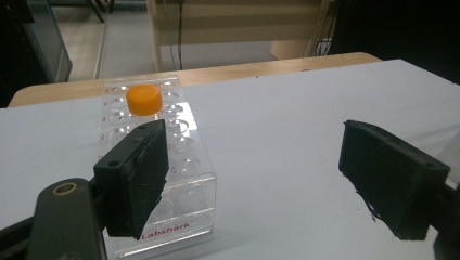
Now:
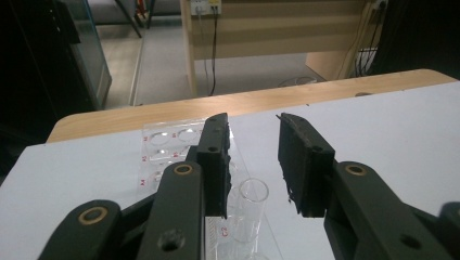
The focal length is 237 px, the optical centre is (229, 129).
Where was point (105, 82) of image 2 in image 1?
[65, 68]
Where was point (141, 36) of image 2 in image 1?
[103, 20]
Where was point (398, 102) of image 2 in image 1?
[333, 76]
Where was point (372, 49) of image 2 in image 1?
[329, 39]
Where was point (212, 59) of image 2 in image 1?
[178, 43]
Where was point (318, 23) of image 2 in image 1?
[280, 12]
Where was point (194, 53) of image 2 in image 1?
[160, 38]
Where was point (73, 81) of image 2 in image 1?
[27, 64]
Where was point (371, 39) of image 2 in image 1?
[328, 30]
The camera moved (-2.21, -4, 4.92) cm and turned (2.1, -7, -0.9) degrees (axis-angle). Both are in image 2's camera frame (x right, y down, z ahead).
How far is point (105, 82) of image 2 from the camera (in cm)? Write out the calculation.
Match in image 1: (65, 68)
Lens distortion: small
Corrected for the turn = (65, 68) rotated by (-2.1, 7, 0.9) degrees = (107, 79)
Shift in y = 79 − 82 = -3 px, too small to triangulate
Estimated depth ≈ 165.5 cm
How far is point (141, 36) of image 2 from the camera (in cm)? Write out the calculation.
Match in image 1: (103, 20)
Lens distortion: small
Corrected for the turn = (103, 20) rotated by (-2.1, 7, 0.9) degrees = (141, 34)
Shift in y = 34 − 36 = -2 px, too small to triangulate
Estimated depth ≈ 307.7 cm
